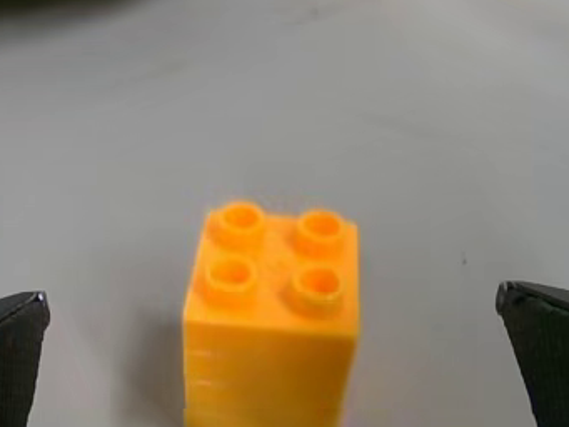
If you measured straight from the surface at (558, 369) to the cube at (271, 324) with a ruler, what would you get? In cm, please. Leave out the unit.
Answer:
4.6
How far off is the cube at (271, 324) from whoever took this picture? In cm, please. Leave out the unit.
Answer:
11.4
Which is closer: the surface at (461, 271), the surface at (297, 347)?
Answer:
surface at (297, 347)
Compute the depth of the surface at (112, 20) in camera coordinates. In cm, please. Leave out the unit.
Answer:
29.0
How far back from the lens is the surface at (322, 259)? In cm, please. Leave out the unit.
Answer:
12.8
camera to the surface at (558, 369) distance pls
In cm, please. Leave out the unit.
Answer:
8.9
depth from camera for the surface at (329, 254)
In cm, please. Leave out the unit.
Answer:
12.8
